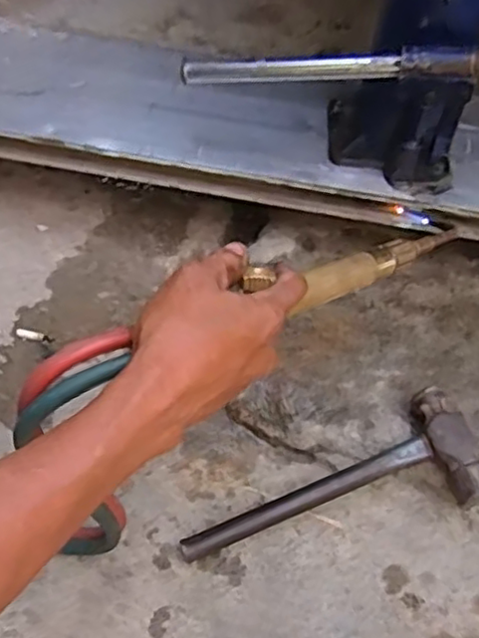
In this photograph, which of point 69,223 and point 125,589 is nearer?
point 125,589

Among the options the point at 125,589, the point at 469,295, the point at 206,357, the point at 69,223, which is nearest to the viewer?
the point at 206,357

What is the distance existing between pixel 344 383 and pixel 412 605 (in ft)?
0.680

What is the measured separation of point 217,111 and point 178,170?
10.1cm

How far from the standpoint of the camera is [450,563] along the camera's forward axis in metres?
0.561

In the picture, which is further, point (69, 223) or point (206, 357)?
point (69, 223)

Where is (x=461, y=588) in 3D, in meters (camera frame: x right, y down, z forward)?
(0.185, 0.226, 0.548)

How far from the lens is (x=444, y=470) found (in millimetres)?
575

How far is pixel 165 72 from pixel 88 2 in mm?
535

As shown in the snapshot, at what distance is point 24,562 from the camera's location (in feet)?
0.986

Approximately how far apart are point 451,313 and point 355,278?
229 millimetres

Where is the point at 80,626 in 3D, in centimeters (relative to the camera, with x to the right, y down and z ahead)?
(-13.0, 25.1, 51.1)

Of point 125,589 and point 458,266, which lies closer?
point 125,589

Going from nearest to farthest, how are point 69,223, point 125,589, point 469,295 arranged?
1. point 125,589
2. point 469,295
3. point 69,223

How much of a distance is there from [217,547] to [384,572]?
144 millimetres

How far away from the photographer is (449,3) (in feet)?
2.000

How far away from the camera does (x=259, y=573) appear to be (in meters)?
0.547

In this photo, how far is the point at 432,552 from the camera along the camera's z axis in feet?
1.864

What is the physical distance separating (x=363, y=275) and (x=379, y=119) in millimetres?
241

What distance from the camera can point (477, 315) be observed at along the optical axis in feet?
2.342

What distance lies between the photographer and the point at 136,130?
0.729 metres

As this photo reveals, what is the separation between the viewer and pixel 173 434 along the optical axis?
1.194ft

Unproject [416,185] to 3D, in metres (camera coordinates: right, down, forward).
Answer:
(0.177, -0.131, 0.707)
